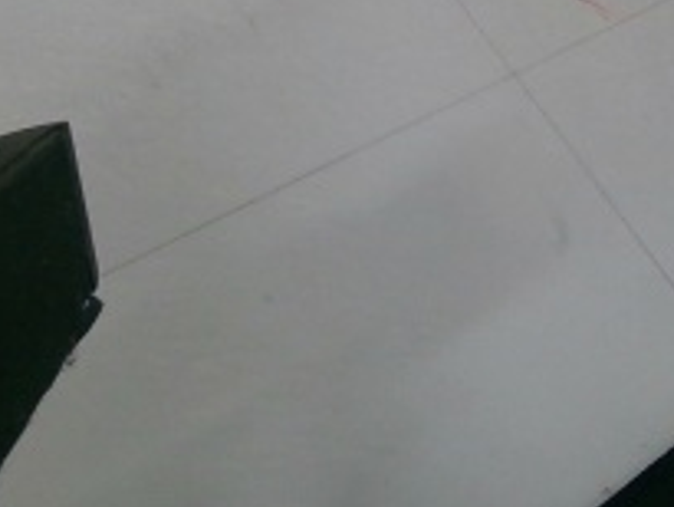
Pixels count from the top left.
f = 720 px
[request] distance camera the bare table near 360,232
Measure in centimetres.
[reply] 18.6 centimetres
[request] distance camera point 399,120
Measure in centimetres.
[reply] 19.9 centimetres
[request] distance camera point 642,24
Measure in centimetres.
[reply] 22.1 centimetres
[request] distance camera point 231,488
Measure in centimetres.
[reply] 16.2 centimetres
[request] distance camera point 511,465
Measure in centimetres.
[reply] 16.9 centimetres
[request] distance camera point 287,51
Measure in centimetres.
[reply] 20.3 centimetres
